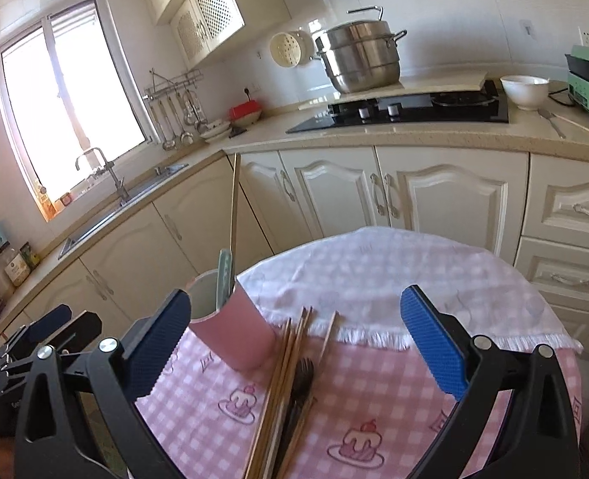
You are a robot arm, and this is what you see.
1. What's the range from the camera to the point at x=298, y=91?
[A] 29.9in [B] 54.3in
B
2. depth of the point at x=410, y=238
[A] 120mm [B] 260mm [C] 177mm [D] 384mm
D
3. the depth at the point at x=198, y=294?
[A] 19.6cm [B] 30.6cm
B
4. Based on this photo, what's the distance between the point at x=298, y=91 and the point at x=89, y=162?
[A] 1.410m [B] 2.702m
A
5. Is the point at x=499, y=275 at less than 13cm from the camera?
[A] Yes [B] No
B
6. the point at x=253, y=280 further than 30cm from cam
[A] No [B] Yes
B
